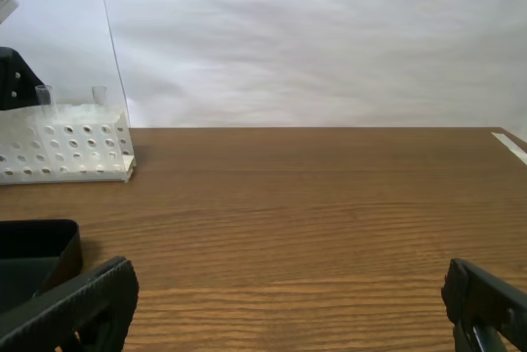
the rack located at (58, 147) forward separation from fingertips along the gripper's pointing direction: 12 inches.
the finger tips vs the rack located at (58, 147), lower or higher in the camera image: Lower.
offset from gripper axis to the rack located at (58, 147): Left: 12 inches, then down: 3 inches.
